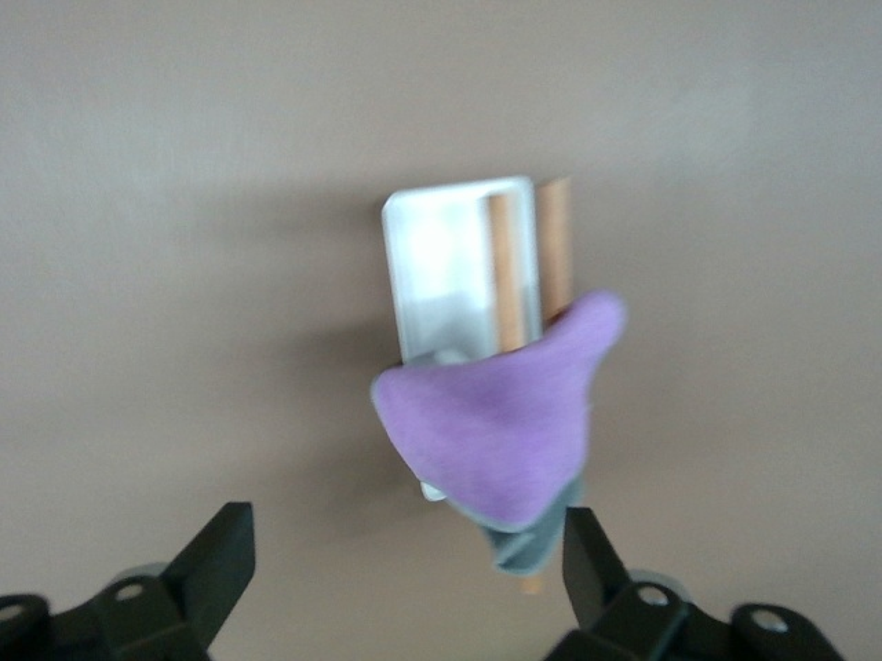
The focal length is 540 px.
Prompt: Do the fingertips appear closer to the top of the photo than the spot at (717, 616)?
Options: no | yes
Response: yes

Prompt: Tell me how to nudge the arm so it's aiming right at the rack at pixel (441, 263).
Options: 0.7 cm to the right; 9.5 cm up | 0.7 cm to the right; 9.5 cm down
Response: 0.7 cm to the right; 9.5 cm up

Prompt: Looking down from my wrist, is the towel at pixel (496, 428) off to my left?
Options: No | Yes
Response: No

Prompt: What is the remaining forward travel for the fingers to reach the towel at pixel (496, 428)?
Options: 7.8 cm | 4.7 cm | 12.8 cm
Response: 12.8 cm

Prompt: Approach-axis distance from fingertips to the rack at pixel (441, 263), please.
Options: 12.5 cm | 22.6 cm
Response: 22.6 cm

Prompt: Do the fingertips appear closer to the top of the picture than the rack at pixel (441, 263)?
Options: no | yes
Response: no

